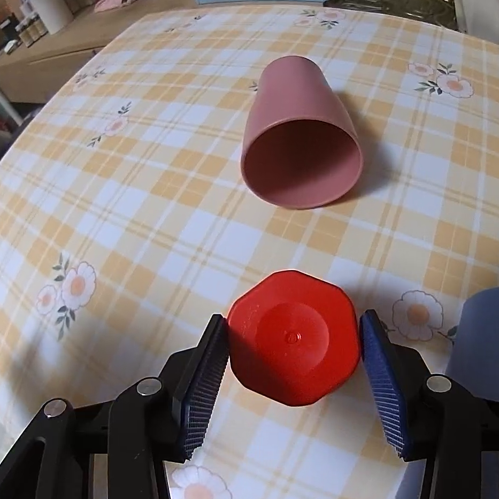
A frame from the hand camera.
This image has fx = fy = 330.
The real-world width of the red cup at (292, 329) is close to 1.7 inches.
